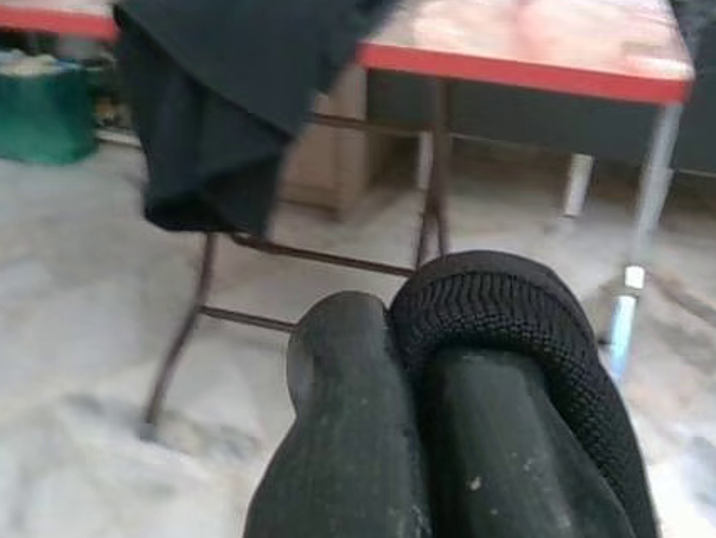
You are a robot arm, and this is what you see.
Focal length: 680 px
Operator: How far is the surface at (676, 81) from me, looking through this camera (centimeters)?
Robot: about 51.2 cm
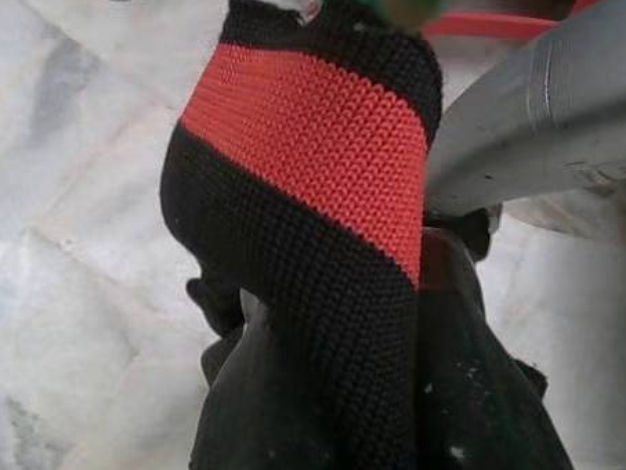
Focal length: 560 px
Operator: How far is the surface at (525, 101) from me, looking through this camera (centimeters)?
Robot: about 33.1 cm
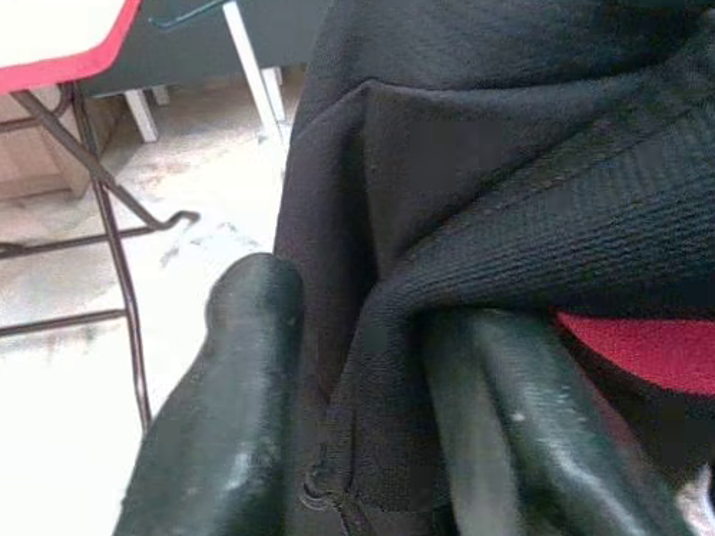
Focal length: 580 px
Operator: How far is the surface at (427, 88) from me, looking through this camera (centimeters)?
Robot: about 9.0 cm
